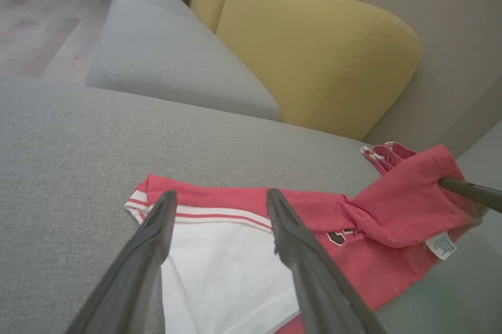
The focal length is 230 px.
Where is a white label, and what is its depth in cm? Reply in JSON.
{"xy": [440, 245], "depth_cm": 25.6}
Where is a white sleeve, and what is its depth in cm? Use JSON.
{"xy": [225, 273], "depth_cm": 18.4}
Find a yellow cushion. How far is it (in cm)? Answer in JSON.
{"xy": [317, 60], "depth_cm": 67.3}
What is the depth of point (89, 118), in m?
0.292
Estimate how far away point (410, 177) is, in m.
0.267
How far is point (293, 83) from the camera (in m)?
0.757
